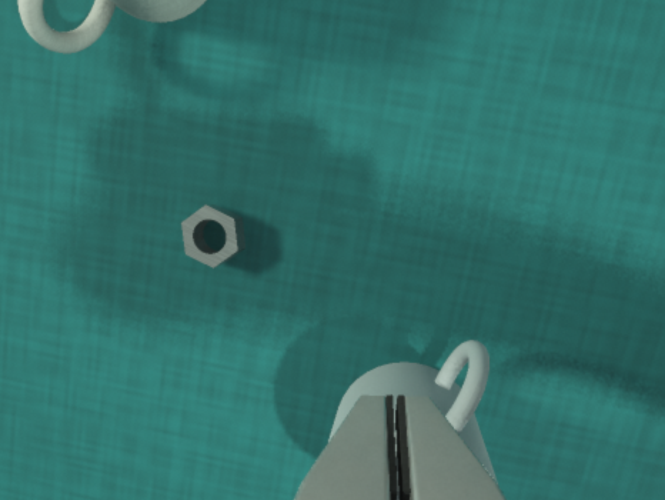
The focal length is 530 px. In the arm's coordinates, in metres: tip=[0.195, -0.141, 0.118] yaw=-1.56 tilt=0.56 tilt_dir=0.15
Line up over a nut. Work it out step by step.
Nut: pixel (197, 237)
Spot straight below the gripper: (398, 275)
Error right in the image ≈ -0.122 m
Error up in the image ≈ 0.020 m
Image right, in the arm's axes = (cos(yaw), sin(yaw)) = (cos(-1.56), sin(-1.56)) = (0.011, -1.000)
Image up, in the arm's axes = (-sin(yaw), cos(yaw)) = (1.000, 0.011)
Move = error right · image right + error up · image up = -0.122 · (0.011, -1.000) + 0.020 · (1.000, 0.011) = (0.019, 0.122) m
New position = tip + move = (0.195, -0.141) + (0.019, 0.122) = (0.214, -0.019) m
Distance to move = √(0.019² + 0.122²) = 0.123 m
Lined up before moving (within 0.02 m)? 0.123 ≥ 0.02, so no
